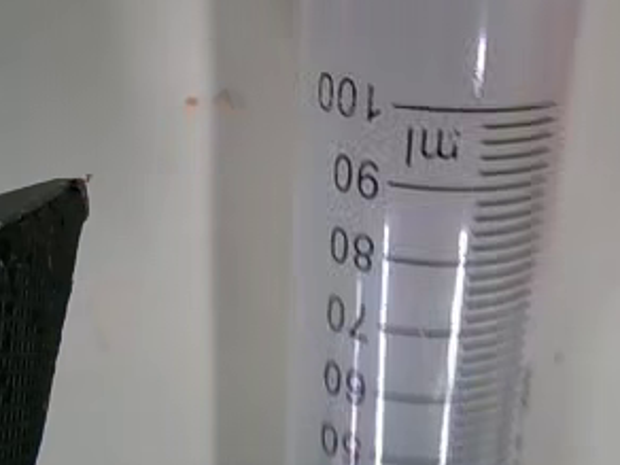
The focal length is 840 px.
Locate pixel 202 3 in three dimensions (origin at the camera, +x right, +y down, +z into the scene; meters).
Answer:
(-0.018, -0.038, 0.135)

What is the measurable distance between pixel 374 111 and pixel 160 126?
0.046 metres

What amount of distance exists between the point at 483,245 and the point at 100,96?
0.224 ft

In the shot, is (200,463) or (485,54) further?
(200,463)

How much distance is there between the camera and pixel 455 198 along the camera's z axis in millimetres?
113

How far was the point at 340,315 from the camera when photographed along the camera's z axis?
4.87 inches

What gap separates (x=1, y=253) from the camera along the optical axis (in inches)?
3.05

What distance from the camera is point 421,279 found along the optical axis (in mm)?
117

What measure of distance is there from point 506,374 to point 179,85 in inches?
2.72

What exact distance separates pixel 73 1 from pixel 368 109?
0.056 m

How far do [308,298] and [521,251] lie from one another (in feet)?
0.103

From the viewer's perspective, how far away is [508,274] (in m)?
0.120

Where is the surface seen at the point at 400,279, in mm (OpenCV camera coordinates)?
(12, 6, 117)

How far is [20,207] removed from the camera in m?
0.087

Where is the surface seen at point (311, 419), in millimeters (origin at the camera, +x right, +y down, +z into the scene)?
(0, 28, 133)

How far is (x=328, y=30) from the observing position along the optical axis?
0.112 m

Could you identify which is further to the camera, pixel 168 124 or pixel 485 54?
pixel 168 124

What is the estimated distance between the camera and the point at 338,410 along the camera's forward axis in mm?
128

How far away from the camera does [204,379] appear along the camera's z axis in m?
0.159

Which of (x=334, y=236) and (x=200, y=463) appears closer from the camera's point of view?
(x=334, y=236)

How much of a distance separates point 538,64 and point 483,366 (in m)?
0.043
